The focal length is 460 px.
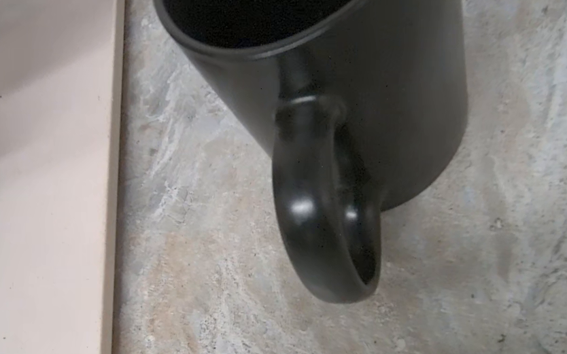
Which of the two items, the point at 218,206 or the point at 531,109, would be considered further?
the point at 218,206

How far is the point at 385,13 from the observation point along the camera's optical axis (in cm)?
11.3

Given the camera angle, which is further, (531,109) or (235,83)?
(531,109)

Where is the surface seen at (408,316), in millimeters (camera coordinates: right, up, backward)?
(47, -50, -169)

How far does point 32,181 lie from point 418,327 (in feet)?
0.815

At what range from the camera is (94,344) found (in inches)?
8.68

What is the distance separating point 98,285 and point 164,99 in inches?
4.10

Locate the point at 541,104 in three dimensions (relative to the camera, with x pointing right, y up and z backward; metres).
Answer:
(0.097, 0.023, -0.183)

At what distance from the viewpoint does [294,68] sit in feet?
0.380

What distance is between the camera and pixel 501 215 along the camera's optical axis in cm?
17.1

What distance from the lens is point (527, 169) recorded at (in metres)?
0.174

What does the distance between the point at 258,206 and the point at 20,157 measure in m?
0.185

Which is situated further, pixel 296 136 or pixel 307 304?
pixel 307 304

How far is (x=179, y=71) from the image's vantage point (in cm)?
27.5

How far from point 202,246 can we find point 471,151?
0.410 ft

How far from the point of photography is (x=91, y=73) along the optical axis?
1.001 ft

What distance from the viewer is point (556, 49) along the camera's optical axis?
18.9 centimetres

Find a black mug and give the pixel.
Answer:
(332,7)
